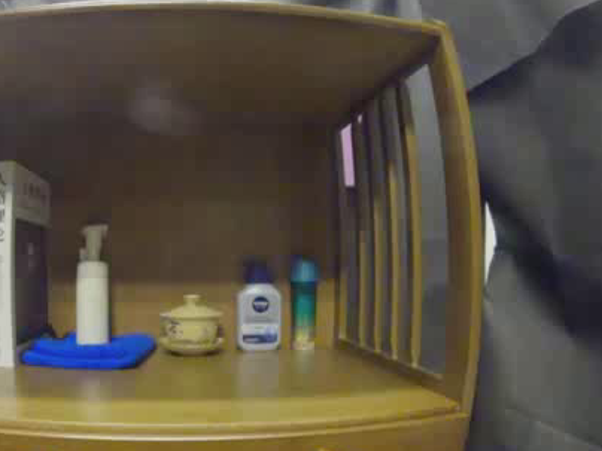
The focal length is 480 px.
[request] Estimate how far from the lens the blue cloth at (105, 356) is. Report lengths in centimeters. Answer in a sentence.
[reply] From where the picture was taken, the blue cloth at (105, 356) is about 47.9 cm away.
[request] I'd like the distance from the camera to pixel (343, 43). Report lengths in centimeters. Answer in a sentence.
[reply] In camera coordinates, pixel (343, 43) has a depth of 44.1 cm.
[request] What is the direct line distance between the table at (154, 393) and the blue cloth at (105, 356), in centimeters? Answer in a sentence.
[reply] The table at (154, 393) and the blue cloth at (105, 356) are 12.3 cm apart.
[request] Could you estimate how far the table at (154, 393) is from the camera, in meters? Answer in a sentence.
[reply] Looking through the camera, the table at (154, 393) is about 0.391 m away.
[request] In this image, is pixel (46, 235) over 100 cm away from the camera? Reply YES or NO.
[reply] NO
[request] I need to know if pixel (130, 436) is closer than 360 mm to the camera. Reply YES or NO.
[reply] YES
